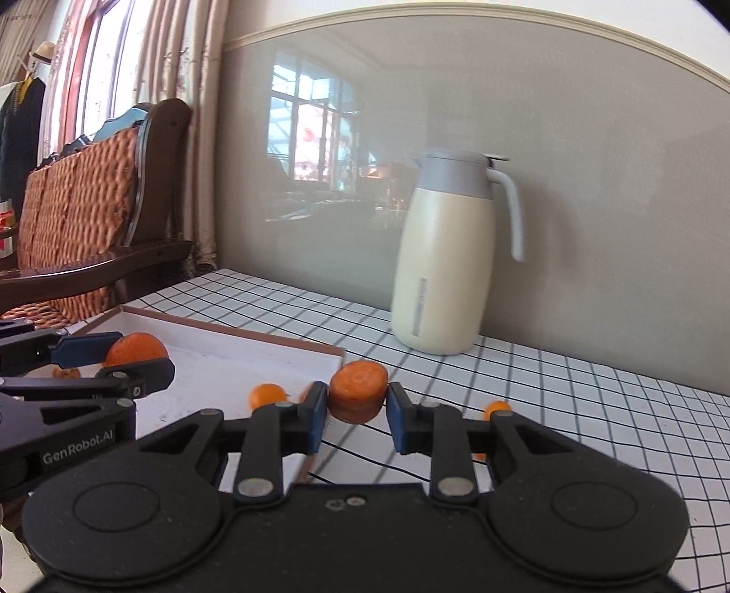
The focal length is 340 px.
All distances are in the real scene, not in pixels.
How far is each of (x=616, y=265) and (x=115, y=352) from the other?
621 millimetres

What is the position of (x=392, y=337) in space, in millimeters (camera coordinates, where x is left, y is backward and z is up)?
(-53, -505, -40)

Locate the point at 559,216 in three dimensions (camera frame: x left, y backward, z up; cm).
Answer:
(-31.7, -45.0, 14.6)

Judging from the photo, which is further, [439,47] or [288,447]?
[439,47]

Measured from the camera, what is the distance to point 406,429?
0.097 meters

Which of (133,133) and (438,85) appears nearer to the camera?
(438,85)

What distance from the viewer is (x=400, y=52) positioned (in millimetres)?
469

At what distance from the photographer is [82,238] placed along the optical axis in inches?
26.82

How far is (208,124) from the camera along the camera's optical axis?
2.109 ft

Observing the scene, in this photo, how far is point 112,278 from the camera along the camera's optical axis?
53.3 cm

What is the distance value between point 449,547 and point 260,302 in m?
0.573

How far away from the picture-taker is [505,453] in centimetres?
7.1

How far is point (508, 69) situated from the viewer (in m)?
0.404

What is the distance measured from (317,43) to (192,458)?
0.727 meters

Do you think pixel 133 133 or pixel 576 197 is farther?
pixel 133 133

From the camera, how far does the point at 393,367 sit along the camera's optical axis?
1.409 feet

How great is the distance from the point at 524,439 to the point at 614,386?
0.473m

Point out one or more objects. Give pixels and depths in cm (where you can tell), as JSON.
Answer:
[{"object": "small orange", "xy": [496, 407]}, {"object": "checked tablecloth", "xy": [570, 392], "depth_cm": 38.2}, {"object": "carrot chunk", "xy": [358, 391], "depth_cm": 13.6}, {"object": "tray", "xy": [219, 354], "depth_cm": 39.8}]
